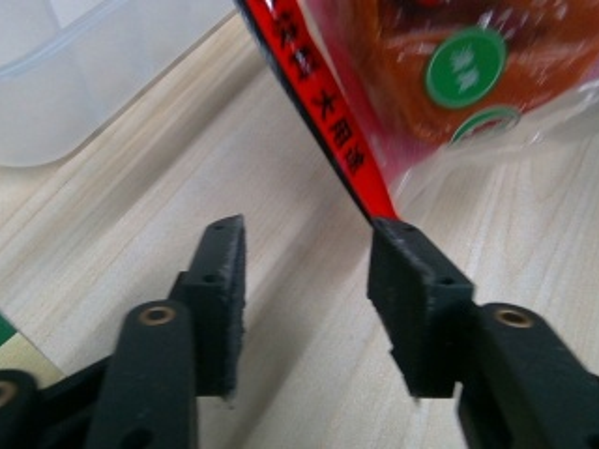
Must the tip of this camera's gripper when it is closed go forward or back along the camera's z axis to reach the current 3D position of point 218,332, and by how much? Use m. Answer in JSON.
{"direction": "back", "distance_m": 0.040}

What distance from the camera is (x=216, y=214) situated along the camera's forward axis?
144 mm

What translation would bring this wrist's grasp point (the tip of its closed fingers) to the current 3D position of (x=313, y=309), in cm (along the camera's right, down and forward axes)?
(0.2, 2.1, 2.3)

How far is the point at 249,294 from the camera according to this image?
13.5 centimetres

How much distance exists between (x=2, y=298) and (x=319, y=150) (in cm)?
12.1

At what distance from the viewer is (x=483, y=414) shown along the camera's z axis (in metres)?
0.070

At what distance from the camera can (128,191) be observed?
0.462ft

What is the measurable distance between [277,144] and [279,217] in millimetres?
33

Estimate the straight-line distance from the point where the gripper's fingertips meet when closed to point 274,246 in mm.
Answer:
32

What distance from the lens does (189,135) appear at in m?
0.156

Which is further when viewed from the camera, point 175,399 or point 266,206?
point 266,206

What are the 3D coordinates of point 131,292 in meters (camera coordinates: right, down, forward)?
(-0.054, 0.022, 0.126)

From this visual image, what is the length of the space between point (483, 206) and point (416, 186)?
0.030 meters

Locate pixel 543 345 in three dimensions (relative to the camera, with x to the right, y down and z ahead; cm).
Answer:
(3.8, 1.9, 6.5)

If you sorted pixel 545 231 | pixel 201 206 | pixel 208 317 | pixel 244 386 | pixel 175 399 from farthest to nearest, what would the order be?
pixel 545 231
pixel 201 206
pixel 244 386
pixel 208 317
pixel 175 399

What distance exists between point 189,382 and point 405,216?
12.3cm

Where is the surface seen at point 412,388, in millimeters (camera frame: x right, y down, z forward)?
(22, 32, 80)

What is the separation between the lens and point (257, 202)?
0.491 ft

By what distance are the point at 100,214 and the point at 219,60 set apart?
0.086 m

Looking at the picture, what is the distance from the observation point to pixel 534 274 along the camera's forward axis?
162 millimetres

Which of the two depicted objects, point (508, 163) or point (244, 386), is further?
point (508, 163)

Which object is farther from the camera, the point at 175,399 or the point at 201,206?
the point at 201,206

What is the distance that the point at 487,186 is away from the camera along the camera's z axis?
176mm

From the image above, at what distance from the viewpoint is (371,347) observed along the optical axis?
5.35 inches

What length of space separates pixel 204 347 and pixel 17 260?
88mm

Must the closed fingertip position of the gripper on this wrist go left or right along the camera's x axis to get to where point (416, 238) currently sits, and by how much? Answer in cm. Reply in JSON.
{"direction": "right", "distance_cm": 2.4}

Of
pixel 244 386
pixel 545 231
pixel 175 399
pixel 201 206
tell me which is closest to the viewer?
pixel 175 399
